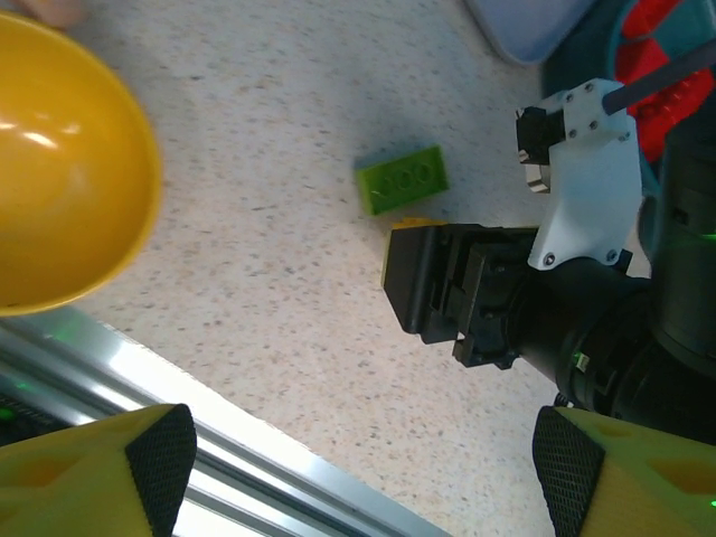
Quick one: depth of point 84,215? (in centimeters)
~20.8 cm.

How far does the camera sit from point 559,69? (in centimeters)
~32.6 cm.

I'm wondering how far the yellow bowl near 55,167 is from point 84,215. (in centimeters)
~2.6 cm.

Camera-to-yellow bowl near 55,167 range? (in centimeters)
~20.5 cm.

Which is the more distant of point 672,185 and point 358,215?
Point 358,215.

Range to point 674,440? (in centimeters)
~7.3 cm.

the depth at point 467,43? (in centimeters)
~30.6 cm.

